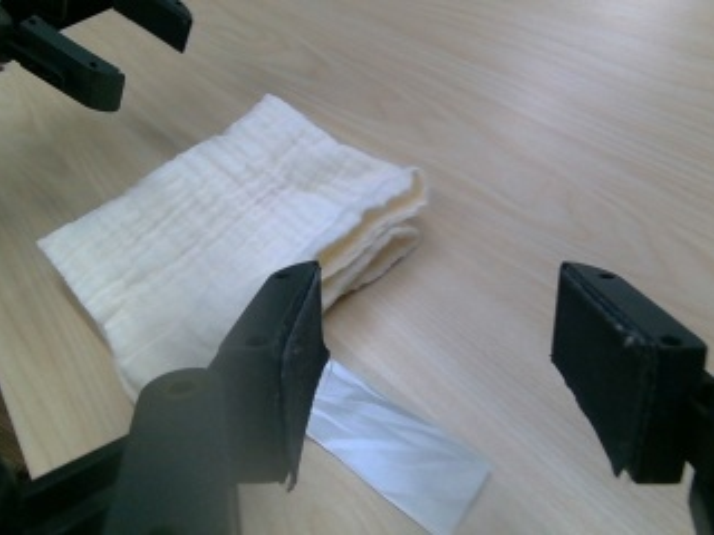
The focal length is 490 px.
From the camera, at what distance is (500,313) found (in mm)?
196

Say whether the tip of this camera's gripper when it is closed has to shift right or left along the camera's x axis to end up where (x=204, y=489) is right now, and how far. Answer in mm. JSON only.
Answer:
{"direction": "left", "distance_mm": 34}

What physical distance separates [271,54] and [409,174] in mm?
213

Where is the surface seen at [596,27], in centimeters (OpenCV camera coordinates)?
(16.5, -16.5, 31.9)

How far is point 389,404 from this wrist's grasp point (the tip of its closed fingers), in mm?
83

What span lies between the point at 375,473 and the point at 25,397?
15.8 cm

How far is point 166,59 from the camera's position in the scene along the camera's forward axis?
40.9cm

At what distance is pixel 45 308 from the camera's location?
0.831 feet

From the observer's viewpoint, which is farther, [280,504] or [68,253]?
[68,253]

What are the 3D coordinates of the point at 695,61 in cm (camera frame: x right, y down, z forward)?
(20.6, -12.6, 27.7)

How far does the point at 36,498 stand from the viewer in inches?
2.51

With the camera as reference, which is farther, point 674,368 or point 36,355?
point 36,355

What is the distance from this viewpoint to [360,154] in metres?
0.25

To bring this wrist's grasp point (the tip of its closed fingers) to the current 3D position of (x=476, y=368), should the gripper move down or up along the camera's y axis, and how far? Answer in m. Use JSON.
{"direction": "down", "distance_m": 0.032}

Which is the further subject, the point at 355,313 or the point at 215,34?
the point at 215,34

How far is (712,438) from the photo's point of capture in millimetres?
62

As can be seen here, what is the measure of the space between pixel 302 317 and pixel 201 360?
0.450ft

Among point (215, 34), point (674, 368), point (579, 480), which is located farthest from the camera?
point (215, 34)

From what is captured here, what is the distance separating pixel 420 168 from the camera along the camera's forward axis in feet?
0.86

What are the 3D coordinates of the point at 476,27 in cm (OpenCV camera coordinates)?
(8.8, -17.6, 34.8)

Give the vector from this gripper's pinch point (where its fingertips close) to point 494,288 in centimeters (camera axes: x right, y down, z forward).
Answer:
(4.1, 0.3, 9.3)

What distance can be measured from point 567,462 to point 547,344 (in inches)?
1.76

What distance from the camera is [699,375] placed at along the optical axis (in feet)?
0.22

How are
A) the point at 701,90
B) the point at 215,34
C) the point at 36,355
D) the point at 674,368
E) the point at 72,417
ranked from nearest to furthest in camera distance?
the point at 674,368, the point at 72,417, the point at 36,355, the point at 701,90, the point at 215,34

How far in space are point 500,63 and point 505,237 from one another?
6.09 inches

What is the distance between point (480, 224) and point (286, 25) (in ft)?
0.91

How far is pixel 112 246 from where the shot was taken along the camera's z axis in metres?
0.25
